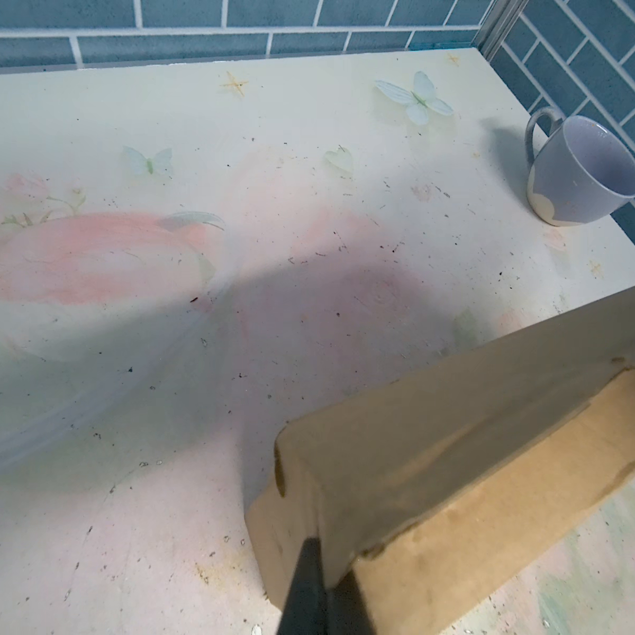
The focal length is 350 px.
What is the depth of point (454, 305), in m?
0.37
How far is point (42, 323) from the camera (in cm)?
24.8
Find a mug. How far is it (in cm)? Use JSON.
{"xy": [593, 157], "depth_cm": 45.2}
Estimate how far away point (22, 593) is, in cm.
19.5
